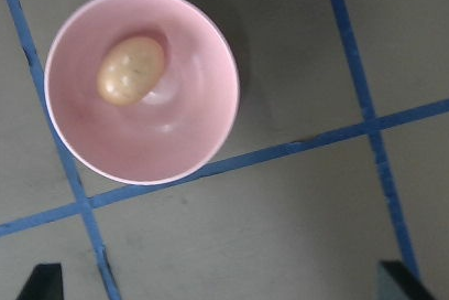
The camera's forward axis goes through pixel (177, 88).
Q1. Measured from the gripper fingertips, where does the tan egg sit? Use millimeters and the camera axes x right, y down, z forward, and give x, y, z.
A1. (-45, -74, 219)

